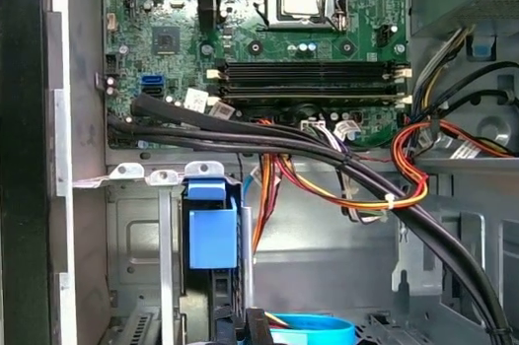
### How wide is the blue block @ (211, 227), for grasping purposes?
2 centimeters

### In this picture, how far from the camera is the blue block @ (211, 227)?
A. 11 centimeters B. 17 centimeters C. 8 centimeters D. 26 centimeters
B.

